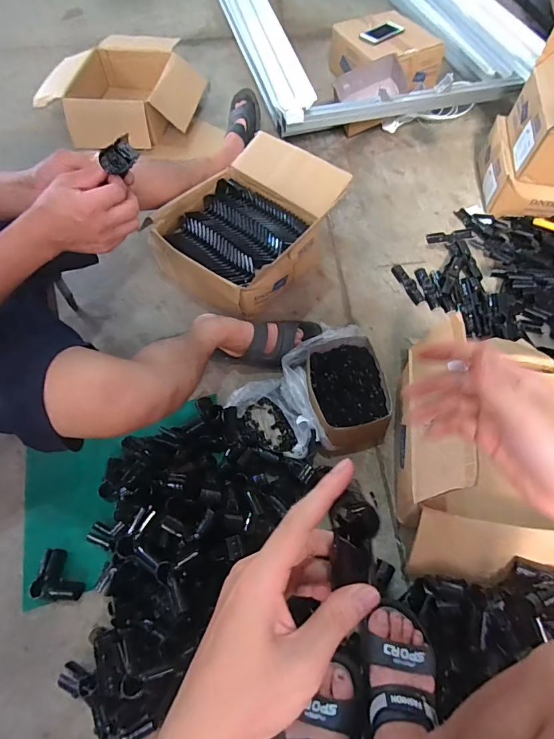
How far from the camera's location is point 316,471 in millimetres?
758

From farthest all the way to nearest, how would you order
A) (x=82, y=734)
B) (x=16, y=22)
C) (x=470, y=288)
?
(x=16, y=22), (x=470, y=288), (x=82, y=734)

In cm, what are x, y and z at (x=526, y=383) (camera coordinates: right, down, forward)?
(17.7, 1.0, 29.1)

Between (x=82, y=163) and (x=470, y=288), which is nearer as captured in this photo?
(x=82, y=163)

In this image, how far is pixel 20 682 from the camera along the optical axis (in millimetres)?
661

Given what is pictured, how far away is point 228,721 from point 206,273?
833 millimetres

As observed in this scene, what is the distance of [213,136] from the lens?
1344mm

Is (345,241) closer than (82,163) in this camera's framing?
No

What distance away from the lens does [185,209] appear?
104.3cm

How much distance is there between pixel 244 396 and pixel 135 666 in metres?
0.489

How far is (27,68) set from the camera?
1664 mm

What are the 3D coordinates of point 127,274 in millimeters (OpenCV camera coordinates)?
(-394, -250, 1080)

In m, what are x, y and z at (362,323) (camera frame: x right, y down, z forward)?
(0.209, -0.113, 0.999)

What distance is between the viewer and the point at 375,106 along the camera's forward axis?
1.185 metres

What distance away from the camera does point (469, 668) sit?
2.026ft

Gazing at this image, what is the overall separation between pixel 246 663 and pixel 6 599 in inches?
27.49

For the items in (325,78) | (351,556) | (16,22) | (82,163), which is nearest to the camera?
(351,556)

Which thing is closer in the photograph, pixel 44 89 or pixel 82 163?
pixel 82 163

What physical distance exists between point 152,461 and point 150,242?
1.815 feet

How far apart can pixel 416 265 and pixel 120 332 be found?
77.3 cm

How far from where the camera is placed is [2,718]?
0.636 meters

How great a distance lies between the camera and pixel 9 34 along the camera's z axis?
1.763 metres

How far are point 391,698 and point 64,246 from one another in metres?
0.762
